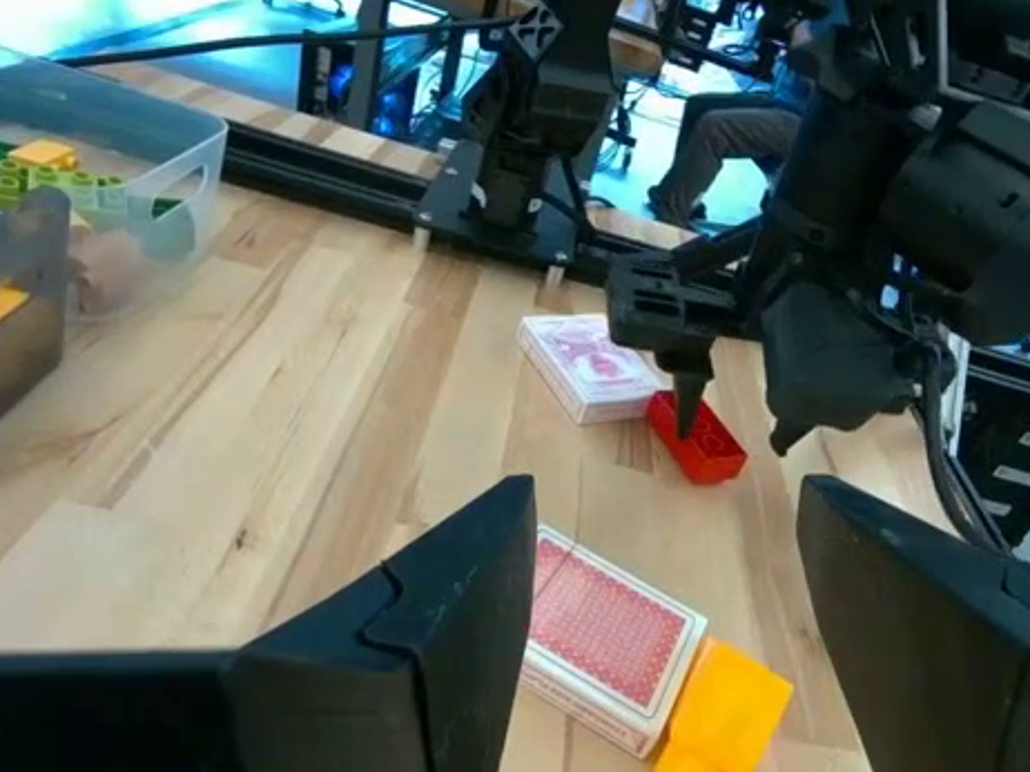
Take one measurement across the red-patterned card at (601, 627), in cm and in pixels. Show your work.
Real size: about 6.5 cm
Opposite edges: (558, 704), (631, 577)
Size in the image = sqrt((631 - 558)^2 + (704 - 577)^2) = 146 px
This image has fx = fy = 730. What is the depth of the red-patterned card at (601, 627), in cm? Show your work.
Distance = focal length * real size / size in the image = 730 * 6.5 / 146 = 32.5 cm
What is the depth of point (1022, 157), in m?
0.26
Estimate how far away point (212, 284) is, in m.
0.44
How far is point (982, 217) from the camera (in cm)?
25.5
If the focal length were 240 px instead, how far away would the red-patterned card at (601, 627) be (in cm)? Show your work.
Distance = focal length * real size / size in the image = 240 * 6.5 / 146 = 10.7 cm
